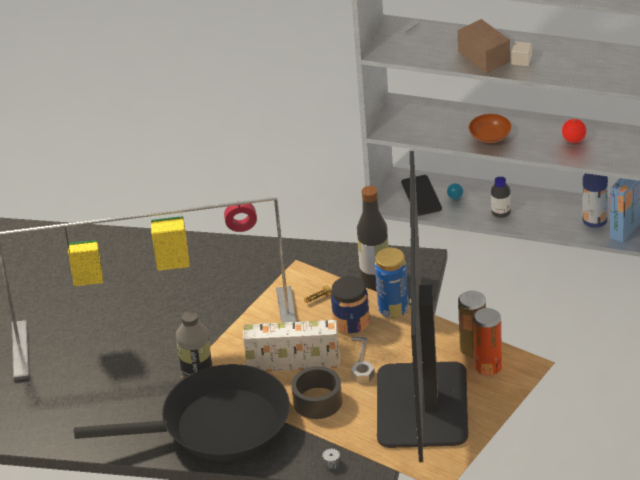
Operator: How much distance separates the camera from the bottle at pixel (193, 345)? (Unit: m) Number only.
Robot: 4.71
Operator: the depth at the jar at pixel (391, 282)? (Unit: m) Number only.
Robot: 4.81
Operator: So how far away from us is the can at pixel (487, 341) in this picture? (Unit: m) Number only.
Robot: 4.67
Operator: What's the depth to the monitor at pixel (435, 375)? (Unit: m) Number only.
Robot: 4.60
